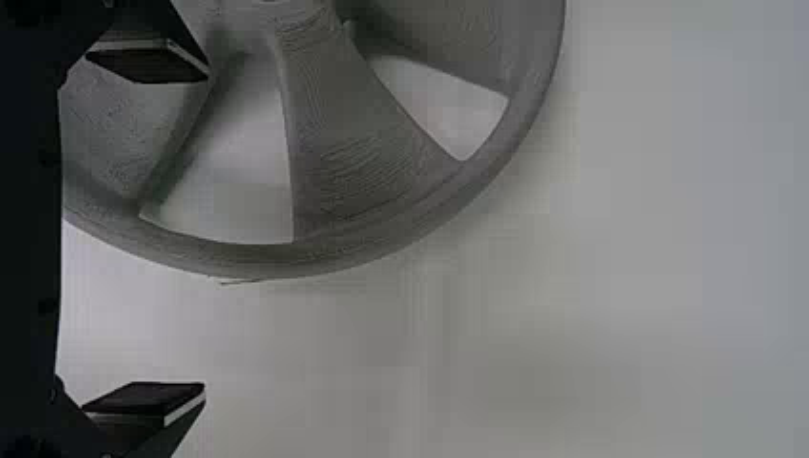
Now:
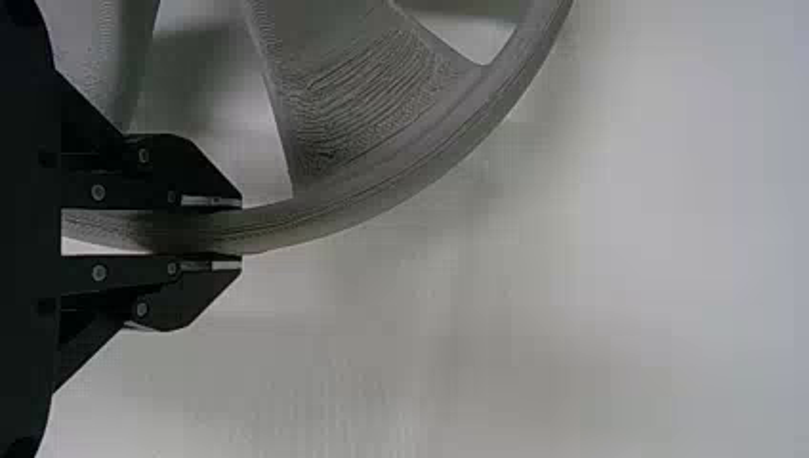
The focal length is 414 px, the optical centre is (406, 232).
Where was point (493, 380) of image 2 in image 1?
[481, 387]
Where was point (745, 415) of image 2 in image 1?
[702, 400]
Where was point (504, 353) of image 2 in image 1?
[490, 363]
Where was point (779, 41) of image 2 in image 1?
[714, 67]
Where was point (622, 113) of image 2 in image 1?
[582, 139]
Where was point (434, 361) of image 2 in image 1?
[427, 375]
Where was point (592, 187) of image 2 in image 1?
[559, 208]
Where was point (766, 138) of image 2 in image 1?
[708, 154]
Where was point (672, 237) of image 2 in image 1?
[632, 248]
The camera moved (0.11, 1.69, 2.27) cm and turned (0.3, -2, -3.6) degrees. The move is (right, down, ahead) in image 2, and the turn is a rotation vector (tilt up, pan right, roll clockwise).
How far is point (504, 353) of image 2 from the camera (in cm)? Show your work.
Same point in image 1: (490, 363)
Lens distortion: small
Corrected for the turn = (490, 363) rotated by (-0.3, 2, 3.6) degrees = (497, 372)
Parallax in y = 372 - 353 = 19 px
Pixels from centre = 372 - 232 = 140 px
Depth = (focal length * move down - pixels from centre * move ahead) / parallax = (414 * 1.69 - 140 * 2.27) / 19 = (699.66 - 317.8) / 19 = 381.86 / 19 = 20.1 cm
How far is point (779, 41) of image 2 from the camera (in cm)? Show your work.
Same point in image 1: (714, 67)
Lens distortion: small
Corrected for the turn = (714, 67) rotated by (-0.3, 2, 3.6) degrees = (746, 86)
Parallax in y = 86 - 41 = 45 px
Pixels from centre = 86 - 232 = -146 px
Depth = (focal length * move down - pixels from centre * move ahead) / parallax = (414 * 1.69 - (-146) * 2.27) / 45 = (699.66 - (-331.42)) / 45 = 1031.08 / 45 = 22.9 cm
